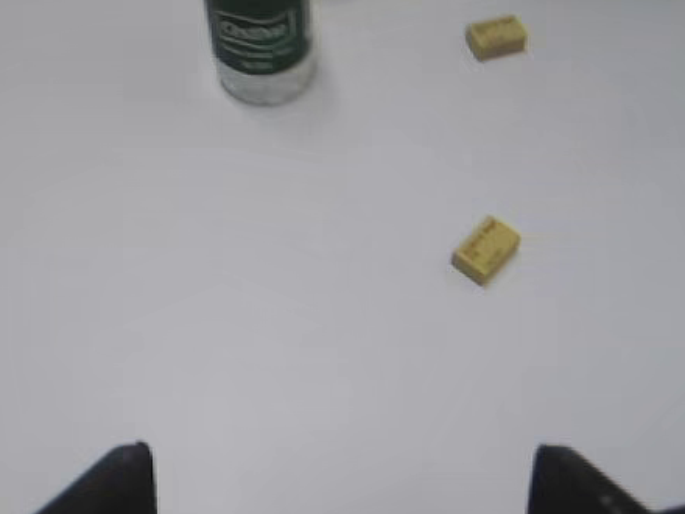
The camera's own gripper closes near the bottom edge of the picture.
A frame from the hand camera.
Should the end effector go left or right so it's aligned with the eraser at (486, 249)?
My answer: right.

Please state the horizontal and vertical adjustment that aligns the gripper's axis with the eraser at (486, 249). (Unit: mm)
You'd move 74mm to the right and 36mm down.

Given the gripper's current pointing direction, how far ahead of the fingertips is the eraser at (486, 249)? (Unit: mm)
Roughly 256mm ahead of the tips.

